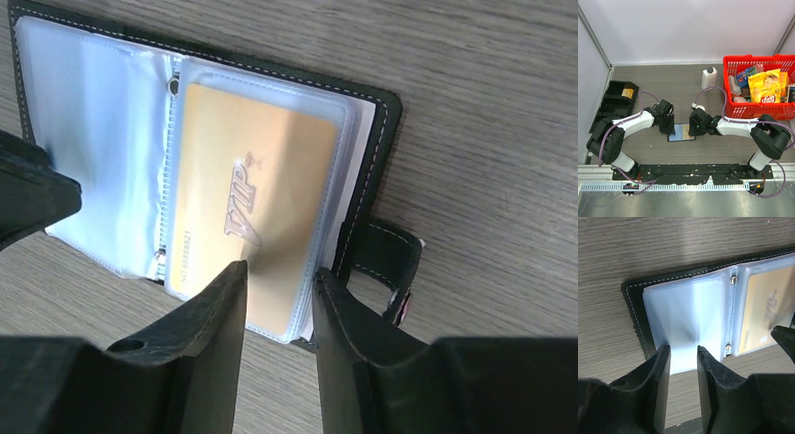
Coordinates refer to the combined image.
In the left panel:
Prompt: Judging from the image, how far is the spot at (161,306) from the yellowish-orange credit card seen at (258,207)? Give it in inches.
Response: ~3.3 inches

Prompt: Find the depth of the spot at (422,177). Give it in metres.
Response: ~0.129 metres

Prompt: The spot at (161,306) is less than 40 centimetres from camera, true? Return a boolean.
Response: True

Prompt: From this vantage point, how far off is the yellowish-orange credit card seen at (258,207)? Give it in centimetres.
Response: ~14.3 centimetres

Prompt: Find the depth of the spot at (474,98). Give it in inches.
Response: ~4.6 inches

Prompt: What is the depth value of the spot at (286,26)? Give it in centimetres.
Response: ~12.9 centimetres

